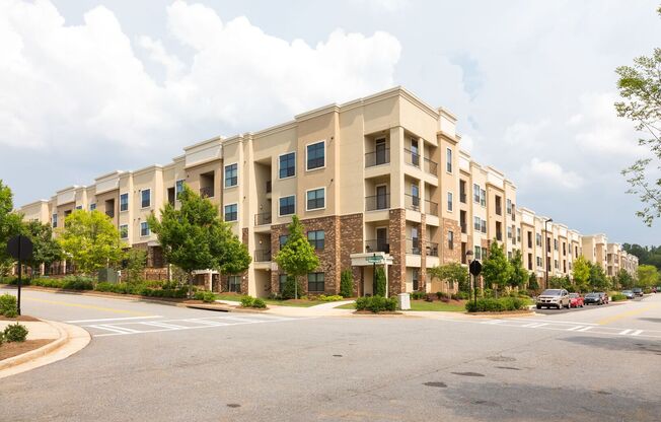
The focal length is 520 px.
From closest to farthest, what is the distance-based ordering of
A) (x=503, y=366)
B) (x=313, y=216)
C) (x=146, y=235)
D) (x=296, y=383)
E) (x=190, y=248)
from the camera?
1. (x=296, y=383)
2. (x=503, y=366)
3. (x=190, y=248)
4. (x=313, y=216)
5. (x=146, y=235)

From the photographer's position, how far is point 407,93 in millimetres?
38406

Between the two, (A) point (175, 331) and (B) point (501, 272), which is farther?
(B) point (501, 272)

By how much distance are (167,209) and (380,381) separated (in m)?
28.3

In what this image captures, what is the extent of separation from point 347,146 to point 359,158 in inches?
61.7

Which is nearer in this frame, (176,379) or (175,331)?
(176,379)

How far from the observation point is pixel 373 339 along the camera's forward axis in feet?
50.2

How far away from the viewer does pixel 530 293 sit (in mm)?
62812

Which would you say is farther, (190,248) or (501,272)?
(501,272)

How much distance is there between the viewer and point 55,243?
55.5m

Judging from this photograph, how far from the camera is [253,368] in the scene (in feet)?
33.0

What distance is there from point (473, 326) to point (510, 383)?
41.1ft

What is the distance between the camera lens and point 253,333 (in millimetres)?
16906

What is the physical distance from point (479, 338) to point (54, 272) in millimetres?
64013

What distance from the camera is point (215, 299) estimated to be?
34.7 metres

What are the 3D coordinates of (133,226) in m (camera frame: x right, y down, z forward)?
(-21.81, 1.74, 57.88)

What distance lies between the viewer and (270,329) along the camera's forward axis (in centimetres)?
1841

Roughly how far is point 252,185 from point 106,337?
102 ft

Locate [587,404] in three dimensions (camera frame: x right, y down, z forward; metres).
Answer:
(3.68, 2.77, 7.50)

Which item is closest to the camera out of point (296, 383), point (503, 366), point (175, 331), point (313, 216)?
point (296, 383)

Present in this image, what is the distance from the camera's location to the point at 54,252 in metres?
55.0

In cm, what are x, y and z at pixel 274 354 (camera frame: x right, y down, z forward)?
(-129, 328, 1198)

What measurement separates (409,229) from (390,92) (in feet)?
33.4
